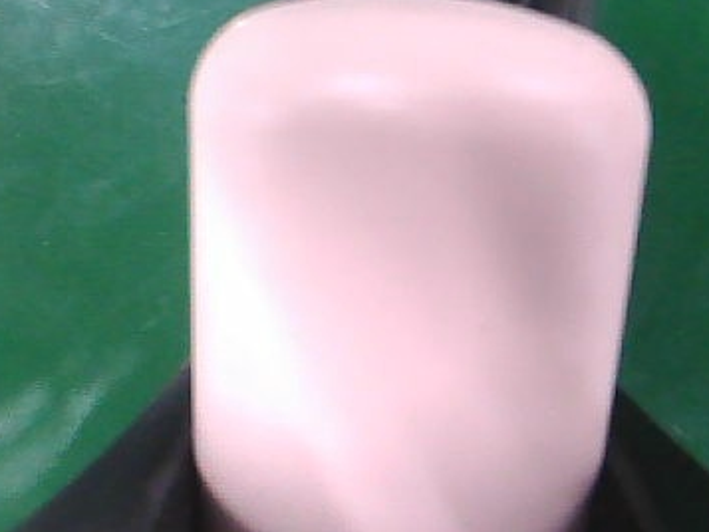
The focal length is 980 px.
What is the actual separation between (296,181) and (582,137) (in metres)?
0.026

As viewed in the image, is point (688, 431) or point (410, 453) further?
point (688, 431)

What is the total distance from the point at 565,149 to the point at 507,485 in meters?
0.033

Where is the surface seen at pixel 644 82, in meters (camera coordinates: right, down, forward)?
(0.064, -0.041, 0.215)

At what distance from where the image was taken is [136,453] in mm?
98

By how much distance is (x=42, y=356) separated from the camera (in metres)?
0.246

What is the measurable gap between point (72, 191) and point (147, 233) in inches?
0.78

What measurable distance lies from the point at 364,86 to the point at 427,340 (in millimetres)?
24

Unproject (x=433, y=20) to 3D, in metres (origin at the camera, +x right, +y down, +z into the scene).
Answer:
(0.007, -0.022, 0.088)

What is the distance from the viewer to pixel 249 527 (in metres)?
0.099

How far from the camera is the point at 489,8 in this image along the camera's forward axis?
0.091 meters

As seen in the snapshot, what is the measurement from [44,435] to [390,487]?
7.07 inches

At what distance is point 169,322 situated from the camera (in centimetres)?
24.2

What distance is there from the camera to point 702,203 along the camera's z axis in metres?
0.222

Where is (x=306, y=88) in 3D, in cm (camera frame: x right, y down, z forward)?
(-0.4, -1.5, 8.4)

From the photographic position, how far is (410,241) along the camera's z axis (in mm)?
88

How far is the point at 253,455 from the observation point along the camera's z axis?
0.317ft

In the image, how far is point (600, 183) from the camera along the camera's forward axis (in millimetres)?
89

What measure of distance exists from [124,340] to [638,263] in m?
0.124

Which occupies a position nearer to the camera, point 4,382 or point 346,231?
point 346,231
